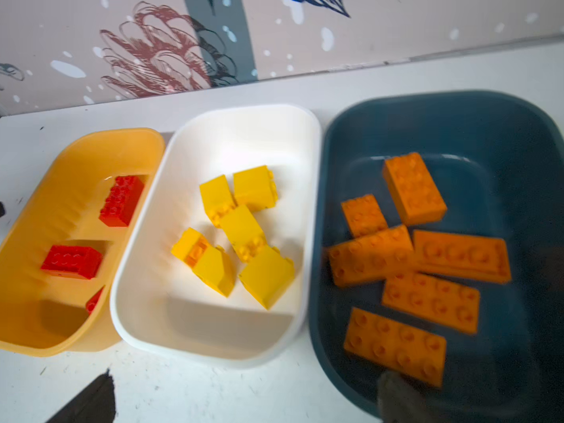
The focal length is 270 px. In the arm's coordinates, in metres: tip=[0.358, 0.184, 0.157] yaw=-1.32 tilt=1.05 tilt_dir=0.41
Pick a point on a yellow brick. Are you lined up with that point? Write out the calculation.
Yellow brick: at (265, 276)
Spot straight below the gripper: (295, 403)
Offset right in the image ≈ -0.014 m
Offset up in the image ≈ 0.088 m
Image right, in the arm's axes = (cos(yaw), sin(yaw)) = (cos(-1.32), sin(-1.32)) = (0.248, -0.969)
Image up, in the arm's axes = (-sin(yaw), cos(yaw)) = (0.969, 0.248)
Move = offset right × image right + offset up × image up = -0.014 × (0.248, -0.969) + 0.088 × (0.969, 0.248) = (0.082, 0.035) m
New position = tip + move = (0.358, 0.184) + (0.082, 0.035) = (0.440, 0.219) m
Distance to move = √(0.082² + 0.035²) = 0.089 m
Lined up (within 0.02 m)? 0.089 ≥ 0.02, so no
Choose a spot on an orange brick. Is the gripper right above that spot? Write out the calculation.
Orange brick: at (387, 342)
Spot straight below the gripper: (295, 403)
Offset right in the image ≈ 0.073 m
Offset up in the image ≈ 0.036 m
Image right, in the arm's axes = (cos(yaw), sin(yaw)) = (cos(-1.32), sin(-1.32)) = (0.248, -0.969)
Image up, in the arm's axes = (-sin(yaw), cos(yaw)) = (0.969, 0.248)
Move = offset right × image right + offset up × image up = 0.073 × (0.248, -0.969) + 0.036 × (0.969, 0.248) = (0.053, -0.062) m
New position = tip + move = (0.358, 0.184) + (0.053, -0.062) = (0.411, 0.122) m
Distance to move = √(0.053² + (-0.062)²) = 0.082 m
Lined up (within 0.02 m)? 0.082 ≥ 0.02, so no
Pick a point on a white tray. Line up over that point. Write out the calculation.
White tray: at (170, 315)
Spot straight below the gripper: (295, 403)
Offset right in the image ≈ -0.119 m
Offset up in the image ≈ 0.072 m
Image right, in the arm's axes = (cos(yaw), sin(yaw)) = (cos(-1.32), sin(-1.32)) = (0.248, -0.969)
Image up, in the arm's axes = (-sin(yaw), cos(yaw)) = (0.969, 0.248)
Move = offset right × image right + offset up × image up = -0.119 × (0.248, -0.969) + 0.072 × (0.969, 0.248) = (0.040, 0.133) m
New position = tip + move = (0.358, 0.184) + (0.040, 0.133) = (0.398, 0.317) m
Distance to move = √(0.040² + 0.133²) = 0.139 m
Already lined up (within 0.02 m)? 0.139 ≥ 0.02, so no
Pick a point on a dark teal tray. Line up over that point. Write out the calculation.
Dark teal tray: at (534, 391)
Spot straight below the gripper: (295, 403)
Offset right in the image ≈ 0.156 m
Offset up in the image ≈ 0.006 m
Image right, in the arm's axes = (cos(yaw), sin(yaw)) = (cos(-1.32), sin(-1.32)) = (0.248, -0.969)
Image up, in the arm's axes = (-sin(yaw), cos(yaw)) = (0.969, 0.248)
Move = offset right × image right + offset up × image up = 0.156 × (0.248, -0.969) + 0.006 × (0.969, 0.248) = (0.045, -0.150) m
New position = tip + move = (0.358, 0.184) + (0.045, -0.150) = (0.403, 0.034) m
Distance to move = √(0.045² + (-0.150)²) = 0.157 m
Already lined up (within 0.02 m)? 0.157 ≥ 0.02, so no
